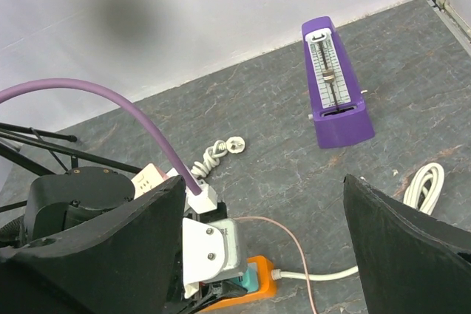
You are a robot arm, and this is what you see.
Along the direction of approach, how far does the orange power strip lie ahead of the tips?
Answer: 3.6cm.
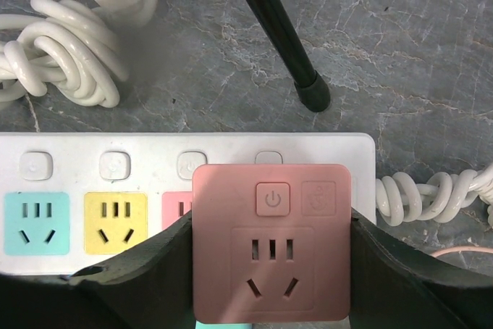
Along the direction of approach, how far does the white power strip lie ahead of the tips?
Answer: 2.5cm.
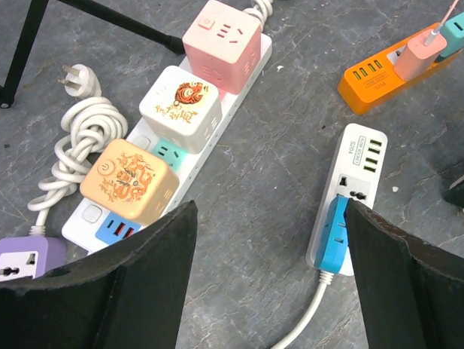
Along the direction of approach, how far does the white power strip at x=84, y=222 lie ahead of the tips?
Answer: 7.9cm.
